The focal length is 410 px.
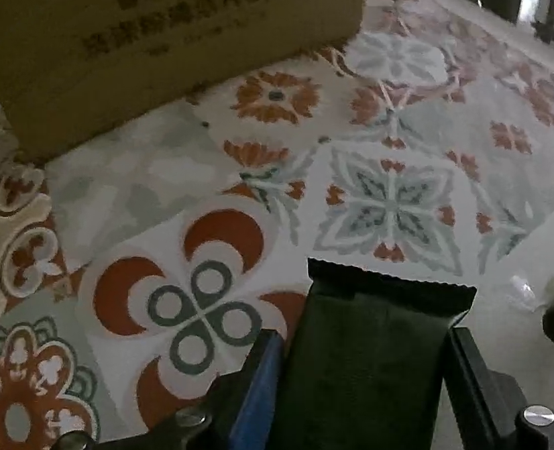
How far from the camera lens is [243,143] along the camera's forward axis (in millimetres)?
204

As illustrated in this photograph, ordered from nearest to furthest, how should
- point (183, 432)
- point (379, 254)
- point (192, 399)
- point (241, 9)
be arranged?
point (183, 432), point (192, 399), point (379, 254), point (241, 9)

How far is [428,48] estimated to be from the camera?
0.26 m

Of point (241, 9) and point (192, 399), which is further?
point (241, 9)

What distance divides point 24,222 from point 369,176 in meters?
0.18

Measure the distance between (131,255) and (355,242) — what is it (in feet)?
0.31

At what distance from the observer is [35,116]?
0.612ft

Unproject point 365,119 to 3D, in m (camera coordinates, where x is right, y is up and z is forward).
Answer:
(0.046, 0.056, 0.210)

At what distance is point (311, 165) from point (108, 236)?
9.9cm

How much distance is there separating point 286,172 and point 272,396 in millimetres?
111

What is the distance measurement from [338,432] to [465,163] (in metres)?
0.15

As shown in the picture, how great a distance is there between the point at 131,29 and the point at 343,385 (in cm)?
18.7

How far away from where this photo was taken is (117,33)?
0.18 metres

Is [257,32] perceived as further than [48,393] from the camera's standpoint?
Yes

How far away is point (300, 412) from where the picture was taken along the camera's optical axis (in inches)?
4.06

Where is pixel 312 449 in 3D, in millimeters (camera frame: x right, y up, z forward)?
(7, -58, 96)

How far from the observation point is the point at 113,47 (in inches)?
7.30

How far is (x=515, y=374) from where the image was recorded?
122 millimetres

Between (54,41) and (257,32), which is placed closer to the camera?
(54,41)

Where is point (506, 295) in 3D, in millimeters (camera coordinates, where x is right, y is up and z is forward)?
(89, -28, 143)

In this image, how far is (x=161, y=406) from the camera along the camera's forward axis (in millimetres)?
129

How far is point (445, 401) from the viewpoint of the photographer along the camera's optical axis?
0.395 ft

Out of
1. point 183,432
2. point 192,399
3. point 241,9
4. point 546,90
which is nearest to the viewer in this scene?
point 183,432
